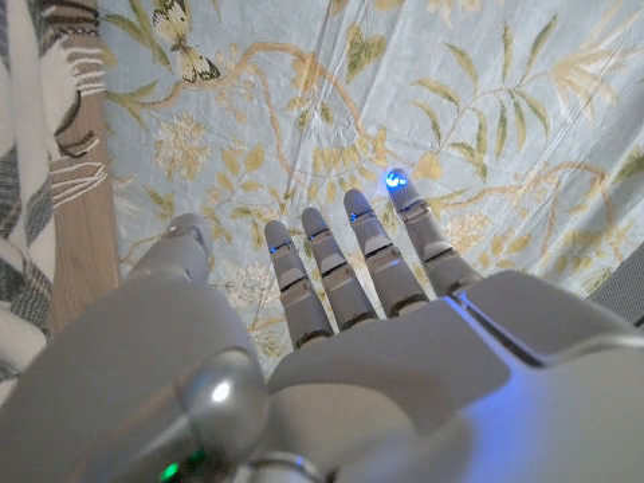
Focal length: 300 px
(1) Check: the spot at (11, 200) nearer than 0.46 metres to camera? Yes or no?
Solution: yes
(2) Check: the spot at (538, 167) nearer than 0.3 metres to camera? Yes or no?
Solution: no
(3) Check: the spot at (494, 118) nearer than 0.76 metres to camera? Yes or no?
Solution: yes
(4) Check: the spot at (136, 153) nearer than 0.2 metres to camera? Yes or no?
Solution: no
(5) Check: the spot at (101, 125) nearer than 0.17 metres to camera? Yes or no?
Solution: no
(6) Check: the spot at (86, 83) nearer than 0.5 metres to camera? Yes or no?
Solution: yes
